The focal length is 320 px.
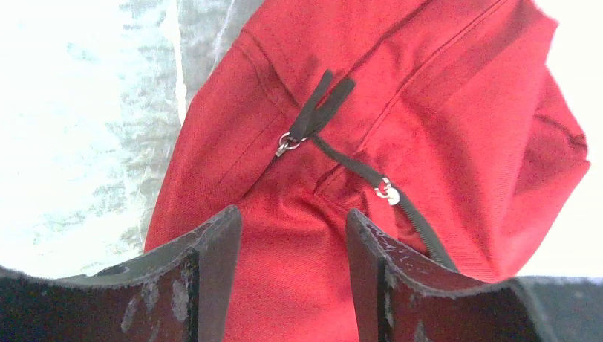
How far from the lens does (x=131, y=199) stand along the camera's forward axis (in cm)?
18.7

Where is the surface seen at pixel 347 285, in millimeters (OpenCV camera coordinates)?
(30, 75, 207)

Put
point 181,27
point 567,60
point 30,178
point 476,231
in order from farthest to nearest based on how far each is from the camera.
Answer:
1. point 567,60
2. point 476,231
3. point 181,27
4. point 30,178

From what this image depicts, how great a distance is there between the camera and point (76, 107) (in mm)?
166

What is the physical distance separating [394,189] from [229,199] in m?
0.096

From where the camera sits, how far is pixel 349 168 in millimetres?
194

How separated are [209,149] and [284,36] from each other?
0.257 feet

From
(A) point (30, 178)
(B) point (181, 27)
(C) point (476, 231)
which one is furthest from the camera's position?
(C) point (476, 231)

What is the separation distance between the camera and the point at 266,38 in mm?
180

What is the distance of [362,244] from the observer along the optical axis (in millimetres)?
101

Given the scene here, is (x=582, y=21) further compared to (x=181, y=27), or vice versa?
(x=582, y=21)

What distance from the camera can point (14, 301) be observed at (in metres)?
0.037

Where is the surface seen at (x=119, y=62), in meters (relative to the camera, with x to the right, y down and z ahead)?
(-0.098, -0.058, 0.174)

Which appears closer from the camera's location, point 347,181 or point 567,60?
point 347,181

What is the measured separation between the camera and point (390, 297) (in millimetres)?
70

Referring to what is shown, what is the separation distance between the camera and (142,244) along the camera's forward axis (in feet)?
0.636

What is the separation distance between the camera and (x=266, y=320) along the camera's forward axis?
185mm

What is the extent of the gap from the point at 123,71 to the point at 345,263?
0.569 ft

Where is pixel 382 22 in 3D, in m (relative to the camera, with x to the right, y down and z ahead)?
(0.052, -0.095, 0.206)

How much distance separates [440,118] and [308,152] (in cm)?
8.6

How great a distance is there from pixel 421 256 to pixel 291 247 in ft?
0.383

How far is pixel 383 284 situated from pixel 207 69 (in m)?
0.171
